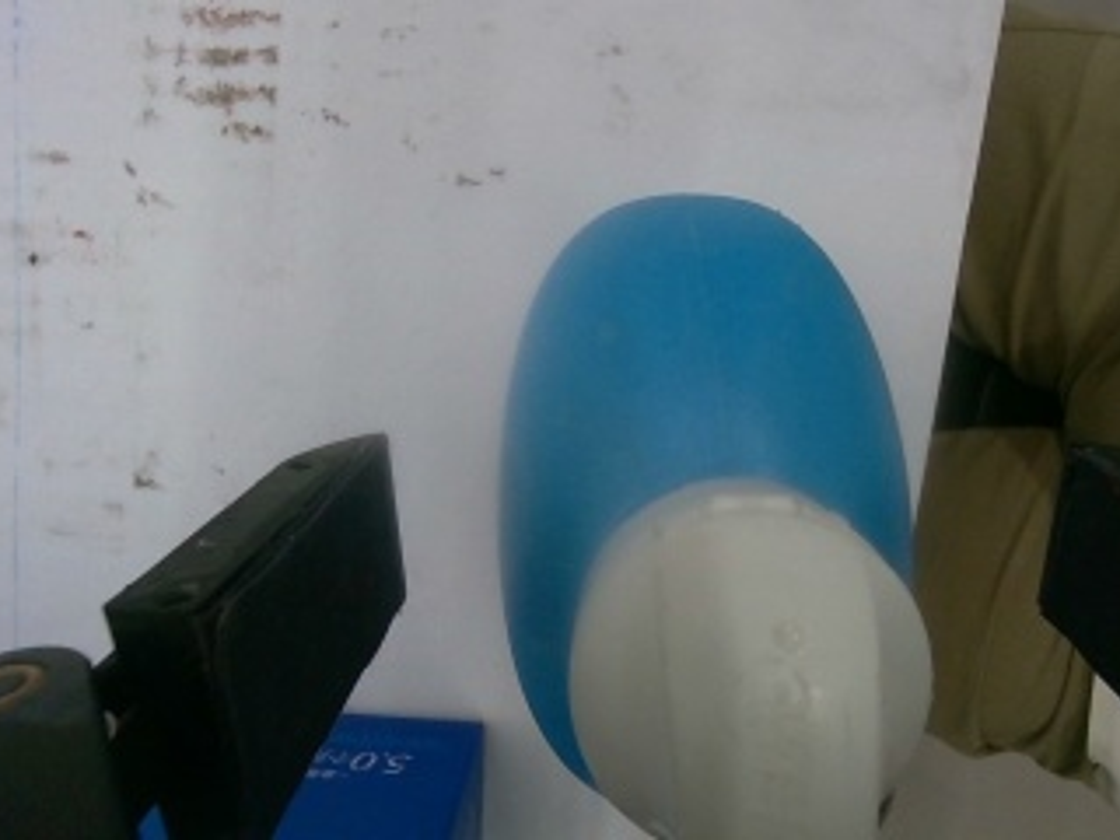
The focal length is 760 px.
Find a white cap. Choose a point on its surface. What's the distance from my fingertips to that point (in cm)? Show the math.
Where the fingertips would meet: pixel (708, 472), depth: about 11.4 cm
White cap: pixel (754, 666), depth: about 5.6 cm
Forward = object depth - fingertip depth = 5.6 - 11.4 = -5.8 cm
Right of the fingertips: about -0.1 cm
Down from the fingertips: about 1.1 cm
Total distance = sqrt(forward^2 + right^2 + down^2) = sqrt((-5.8)^2 + (-0.1)^2 + 1.1^2) = 5.9 cm
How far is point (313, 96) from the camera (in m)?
0.231
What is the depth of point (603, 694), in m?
0.063
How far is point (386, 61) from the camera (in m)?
0.231
